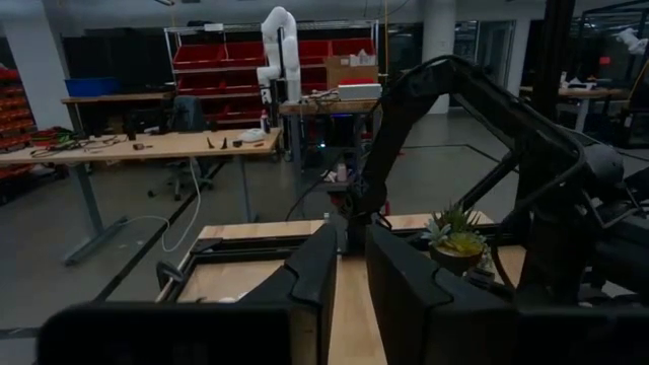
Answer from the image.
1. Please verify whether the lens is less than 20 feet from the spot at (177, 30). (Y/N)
Y.
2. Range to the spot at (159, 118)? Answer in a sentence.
From the look of it, the spot at (159, 118) is 10.1 feet from the camera.
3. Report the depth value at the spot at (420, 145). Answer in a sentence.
The distance between the lens and the spot at (420, 145) is 17.0 feet.
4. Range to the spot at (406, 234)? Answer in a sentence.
The z-distance from the camera to the spot at (406, 234) is 2.5 feet.
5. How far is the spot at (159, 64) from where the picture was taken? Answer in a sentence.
The distance from the camera to the spot at (159, 64) is 15.7 feet.
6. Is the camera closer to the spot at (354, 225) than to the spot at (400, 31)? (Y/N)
Y.
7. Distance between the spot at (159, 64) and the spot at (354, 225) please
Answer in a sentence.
The estimated distance from the spot at (354, 225) to the spot at (159, 64) is 16.9 feet.
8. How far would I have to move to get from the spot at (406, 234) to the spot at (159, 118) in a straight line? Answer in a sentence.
The actual distance between the spot at (406, 234) and the spot at (159, 118) is close to 9.9 feet.
